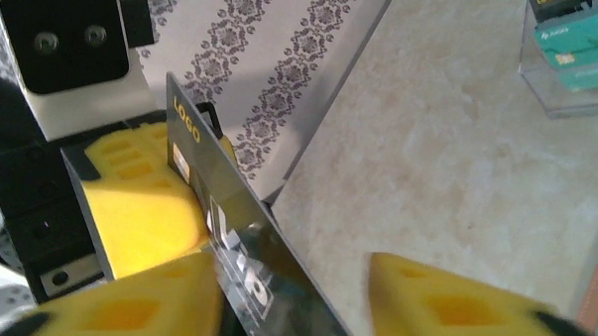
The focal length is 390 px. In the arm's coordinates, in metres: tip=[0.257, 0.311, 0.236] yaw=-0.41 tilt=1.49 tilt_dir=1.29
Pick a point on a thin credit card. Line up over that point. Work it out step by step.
Thin credit card: pixel (285, 314)
Going straight down, the gripper lands at: (293, 272)
Error right in the image ≈ 0.001 m
Error up in the image ≈ -0.012 m
Image right, in the arm's axes = (cos(yaw), sin(yaw)) = (cos(-0.41), sin(-0.41)) = (0.917, -0.399)
Image up, in the arm's axes = (-sin(yaw), cos(yaw)) = (0.399, 0.917)
Move = error right × image right + error up × image up = 0.001 × (0.917, -0.399) + (-0.012) × (0.399, 0.917) = (-0.004, -0.011) m
Goal = tip + move = (0.257, 0.311) + (-0.004, -0.011) = (0.253, 0.300) m
Length of the move = √((-0.004)² + (-0.011)²) = 0.012 m
Already lined up (within 0.02 m)? 0.012 < 0.02, so yes
